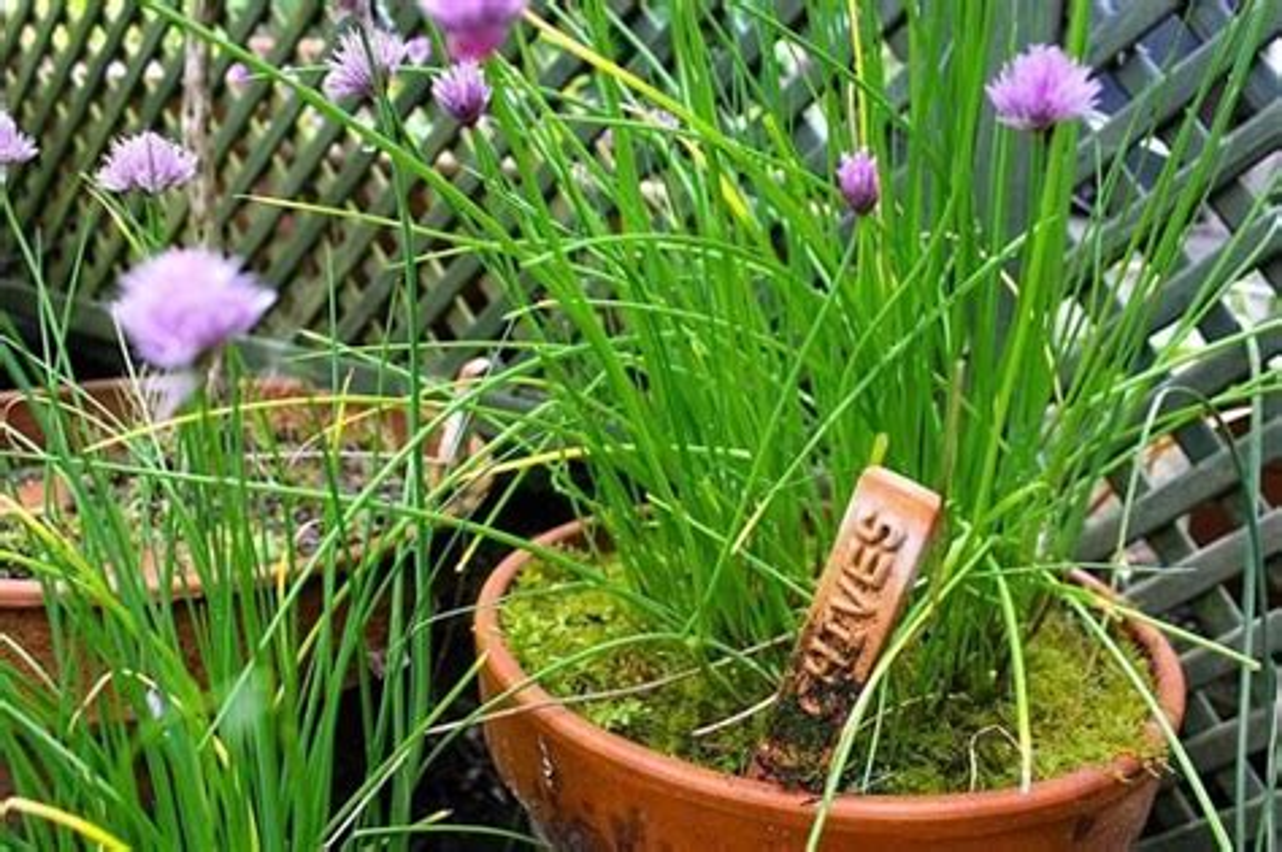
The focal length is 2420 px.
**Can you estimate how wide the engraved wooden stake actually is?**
Around 1.0 in across.

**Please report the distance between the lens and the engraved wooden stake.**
The engraved wooden stake sits about 31.3 in away.

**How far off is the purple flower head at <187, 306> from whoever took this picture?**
Approximately 22.7 in.

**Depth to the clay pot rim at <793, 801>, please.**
Approximately 31.7 in.

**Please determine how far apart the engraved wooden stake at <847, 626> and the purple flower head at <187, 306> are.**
Around 11.6 in.

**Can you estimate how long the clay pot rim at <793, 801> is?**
Approximately 9.0 in.

